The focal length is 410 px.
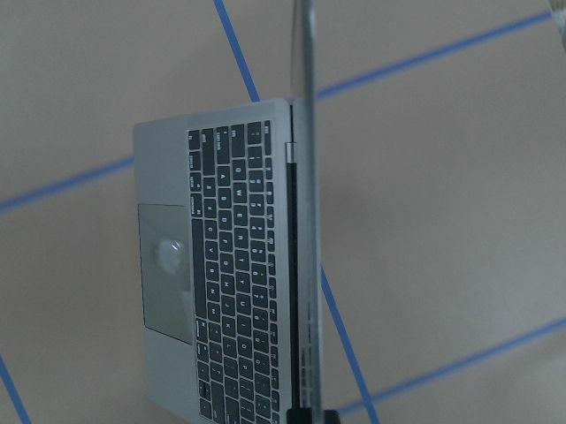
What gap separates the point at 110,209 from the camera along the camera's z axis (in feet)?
1.628

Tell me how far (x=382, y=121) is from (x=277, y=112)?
248mm

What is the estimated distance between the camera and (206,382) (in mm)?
387

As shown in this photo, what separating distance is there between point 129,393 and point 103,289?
0.454ft

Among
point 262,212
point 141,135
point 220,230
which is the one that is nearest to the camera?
point 262,212

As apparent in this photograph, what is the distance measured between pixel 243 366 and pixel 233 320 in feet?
0.129

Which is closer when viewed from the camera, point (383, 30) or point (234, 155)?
point (234, 155)

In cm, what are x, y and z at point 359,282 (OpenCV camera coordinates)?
(9.9, 8.9, 53.0)

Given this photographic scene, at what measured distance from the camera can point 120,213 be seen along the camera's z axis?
19.59 inches

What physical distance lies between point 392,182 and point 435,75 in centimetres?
14.4

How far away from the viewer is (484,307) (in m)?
0.547

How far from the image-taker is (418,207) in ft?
1.731

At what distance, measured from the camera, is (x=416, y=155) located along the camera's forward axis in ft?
1.714

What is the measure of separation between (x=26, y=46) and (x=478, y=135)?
22.01 inches

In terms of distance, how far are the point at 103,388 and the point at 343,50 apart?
51.6 centimetres

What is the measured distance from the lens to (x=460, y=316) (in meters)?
0.545

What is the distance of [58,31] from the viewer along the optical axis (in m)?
0.475

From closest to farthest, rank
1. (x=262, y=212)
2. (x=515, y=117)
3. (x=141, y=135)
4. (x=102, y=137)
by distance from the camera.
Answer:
(x=262, y=212) → (x=141, y=135) → (x=102, y=137) → (x=515, y=117)

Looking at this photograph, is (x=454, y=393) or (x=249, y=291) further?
(x=454, y=393)

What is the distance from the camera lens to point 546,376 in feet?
1.848

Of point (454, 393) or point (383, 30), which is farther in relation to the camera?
point (454, 393)

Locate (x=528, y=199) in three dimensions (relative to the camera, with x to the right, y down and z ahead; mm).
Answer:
(323, -19, 540)

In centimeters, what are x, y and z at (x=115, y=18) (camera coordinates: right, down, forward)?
(-19.6, -22.9, 47.8)
